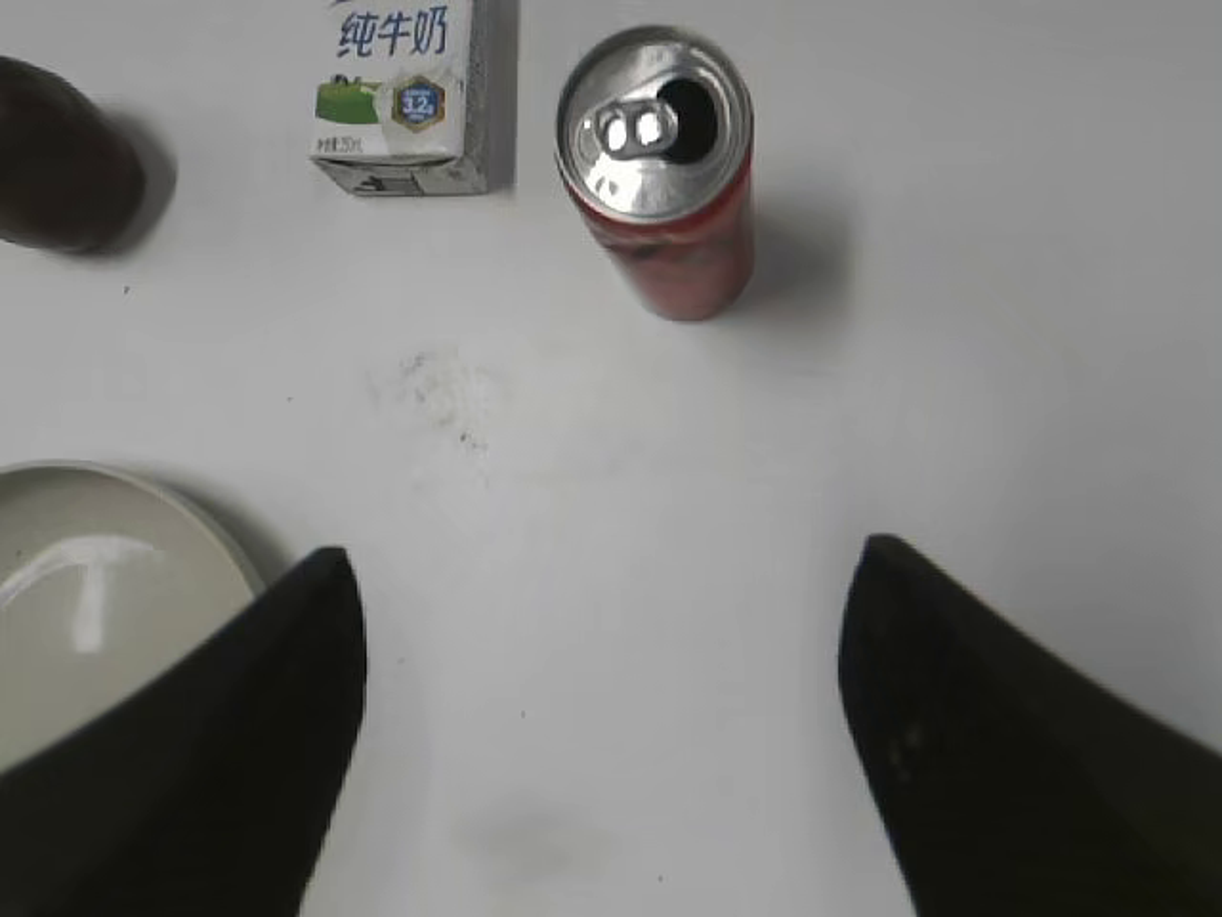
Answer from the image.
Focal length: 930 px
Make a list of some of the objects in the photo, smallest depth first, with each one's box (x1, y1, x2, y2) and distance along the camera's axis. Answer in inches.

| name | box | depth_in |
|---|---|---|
| red soda can | [556, 27, 754, 321] | 10.0 |
| milk carton | [311, 0, 489, 197] | 14.7 |
| white plate | [0, 464, 262, 772] | 16.3 |

